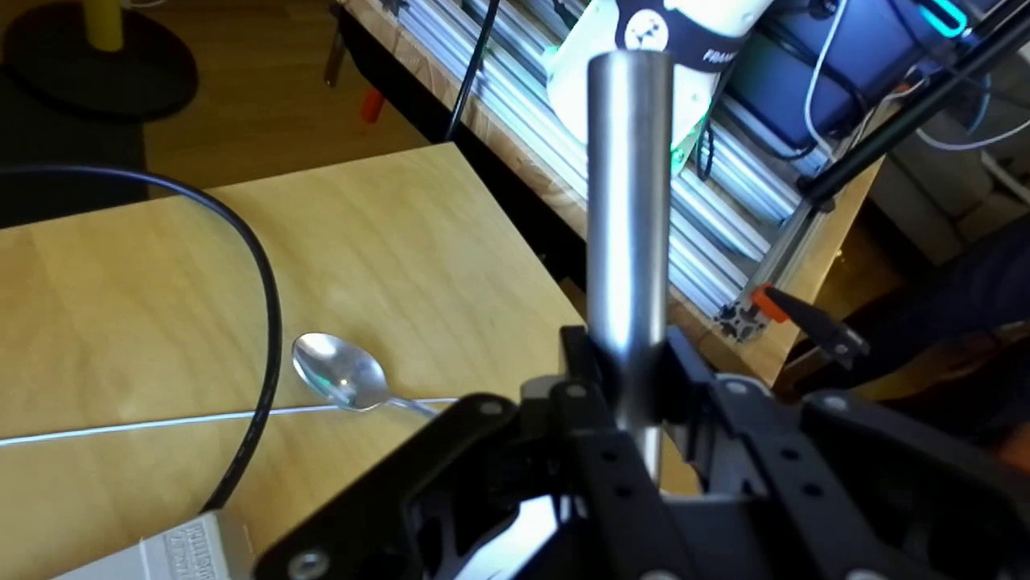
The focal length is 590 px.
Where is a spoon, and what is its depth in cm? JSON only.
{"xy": [343, 372], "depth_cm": 35.6}
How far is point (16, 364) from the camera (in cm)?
30.0
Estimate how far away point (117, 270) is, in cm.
34.4
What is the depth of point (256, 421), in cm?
31.7
